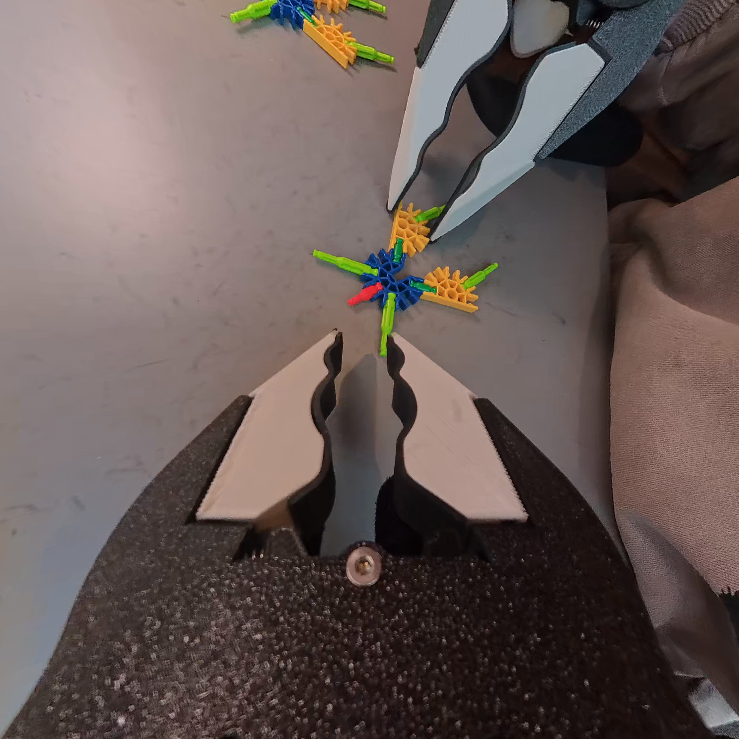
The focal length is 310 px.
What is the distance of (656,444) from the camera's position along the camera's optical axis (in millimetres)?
163

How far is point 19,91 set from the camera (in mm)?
146

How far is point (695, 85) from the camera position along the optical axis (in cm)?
21.2

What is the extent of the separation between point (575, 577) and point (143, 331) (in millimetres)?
170

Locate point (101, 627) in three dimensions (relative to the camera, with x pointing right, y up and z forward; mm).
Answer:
(-42, -40, 48)

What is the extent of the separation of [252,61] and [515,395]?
264 millimetres

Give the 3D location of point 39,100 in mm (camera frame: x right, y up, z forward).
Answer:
(-158, 129, 148)

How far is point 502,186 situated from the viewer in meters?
0.17

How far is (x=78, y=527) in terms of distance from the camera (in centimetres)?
11.6

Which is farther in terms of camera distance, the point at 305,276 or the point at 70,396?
the point at 305,276

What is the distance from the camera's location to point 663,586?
16.7 centimetres

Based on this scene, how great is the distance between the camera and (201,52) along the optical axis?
0.18m

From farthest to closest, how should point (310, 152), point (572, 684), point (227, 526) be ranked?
1. point (310, 152)
2. point (227, 526)
3. point (572, 684)

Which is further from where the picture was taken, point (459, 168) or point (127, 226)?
point (459, 168)

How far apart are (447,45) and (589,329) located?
19.3 cm

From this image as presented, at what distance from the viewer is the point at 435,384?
0.10m

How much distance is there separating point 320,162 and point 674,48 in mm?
258

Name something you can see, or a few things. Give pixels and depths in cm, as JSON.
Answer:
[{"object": "blue hub", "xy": [388, 278], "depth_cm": 17.7}, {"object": "green rod", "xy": [386, 324], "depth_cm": 17.1}, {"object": "red rod", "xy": [363, 296], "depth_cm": 17.2}, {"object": "grey table", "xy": [160, 239], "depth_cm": 15.0}]
